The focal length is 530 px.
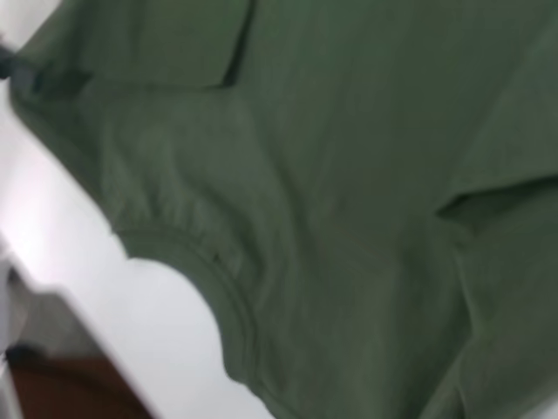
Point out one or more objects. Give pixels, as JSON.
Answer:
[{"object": "collar", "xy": [218, 288]}]

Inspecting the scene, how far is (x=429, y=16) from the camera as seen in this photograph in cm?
26.3

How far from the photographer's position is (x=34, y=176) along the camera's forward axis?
51.4cm

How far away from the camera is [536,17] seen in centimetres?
22.9

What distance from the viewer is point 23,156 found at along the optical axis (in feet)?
1.764

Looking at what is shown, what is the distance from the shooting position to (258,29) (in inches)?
13.59
